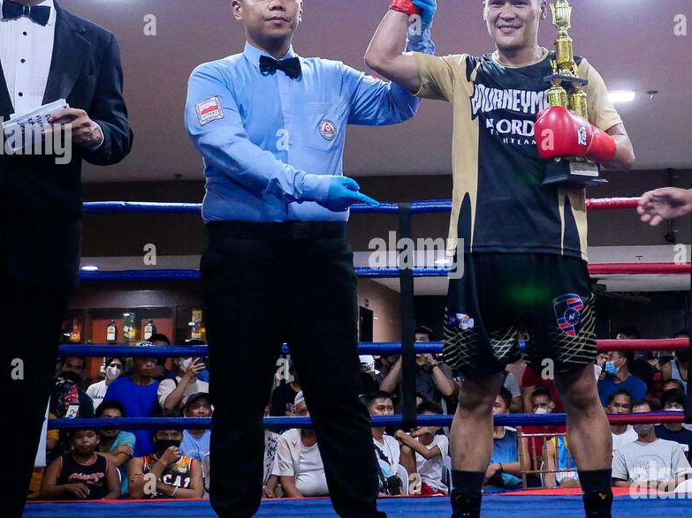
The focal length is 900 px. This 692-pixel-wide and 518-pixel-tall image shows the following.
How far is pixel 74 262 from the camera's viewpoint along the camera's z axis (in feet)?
5.88

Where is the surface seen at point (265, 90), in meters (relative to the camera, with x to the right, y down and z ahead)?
(-0.17, -0.35, 1.93)

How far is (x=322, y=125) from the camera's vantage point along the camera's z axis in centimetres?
195

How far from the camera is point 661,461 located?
4084 mm

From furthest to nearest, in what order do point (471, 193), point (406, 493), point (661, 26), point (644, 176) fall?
1. point (644, 176)
2. point (661, 26)
3. point (406, 493)
4. point (471, 193)

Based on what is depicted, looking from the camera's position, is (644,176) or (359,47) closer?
(359,47)

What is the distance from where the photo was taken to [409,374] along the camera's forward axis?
2758 mm

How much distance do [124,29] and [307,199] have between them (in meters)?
3.95

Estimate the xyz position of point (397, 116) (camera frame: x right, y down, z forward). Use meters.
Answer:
(0.12, -0.32, 2.03)

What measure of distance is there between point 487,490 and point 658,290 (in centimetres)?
1231

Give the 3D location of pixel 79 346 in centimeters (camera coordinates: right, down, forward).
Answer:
(-84, 28, 294)

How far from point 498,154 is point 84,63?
2.75 ft

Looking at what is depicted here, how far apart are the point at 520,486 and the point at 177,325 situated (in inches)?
303

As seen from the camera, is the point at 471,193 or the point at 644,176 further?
the point at 644,176

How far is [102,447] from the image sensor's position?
15.6 ft

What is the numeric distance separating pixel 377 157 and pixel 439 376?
384cm

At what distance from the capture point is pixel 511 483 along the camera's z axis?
4.77 meters

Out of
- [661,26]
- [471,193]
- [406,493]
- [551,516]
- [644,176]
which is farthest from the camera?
[644,176]

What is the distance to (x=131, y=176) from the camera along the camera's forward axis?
8.88 metres

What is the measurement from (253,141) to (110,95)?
11.6 inches

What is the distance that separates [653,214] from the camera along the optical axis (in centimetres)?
188

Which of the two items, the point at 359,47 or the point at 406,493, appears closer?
the point at 406,493

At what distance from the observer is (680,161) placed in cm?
811
